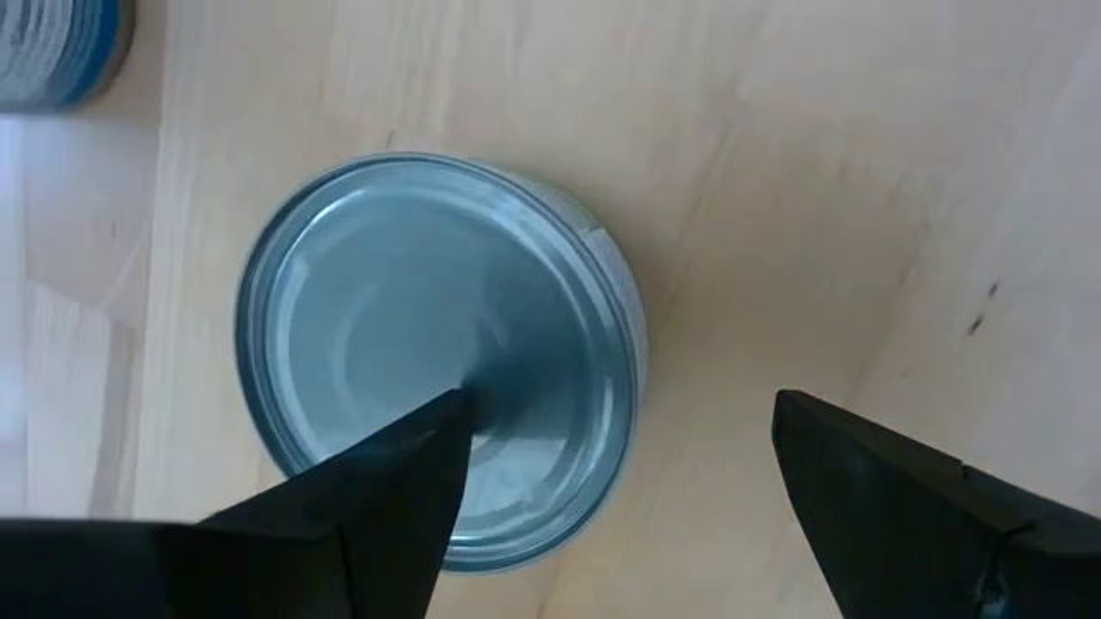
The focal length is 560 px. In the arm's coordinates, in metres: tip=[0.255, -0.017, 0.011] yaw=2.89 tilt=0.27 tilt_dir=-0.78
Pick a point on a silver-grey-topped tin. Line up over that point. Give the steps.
Silver-grey-topped tin: at (441, 344)
Where the gripper would land: (607, 412)
Gap right in the image ≈ -0.029 m
Gap up in the image ≈ 0.015 m
Image right, in the arm's axes = (cos(yaw), sin(yaw)) = (cos(2.89), sin(2.89)) = (-0.969, 0.249)
Image up, in the arm's axes = (-sin(yaw), cos(yaw)) = (-0.249, -0.969)
Move = gap right * image right + gap up * image up = -0.029 * (-0.969, 0.249) + 0.015 * (-0.249, -0.969) = (0.024, -0.022) m
Target = tip + move = (0.255, -0.017) + (0.024, -0.022) = (0.279, -0.039) m
Length of the move = sqrt(0.024^2 + (-0.022)^2) = 0.033 m
Lined up already (within 0.02 m)? 0.033 >= 0.02, so no
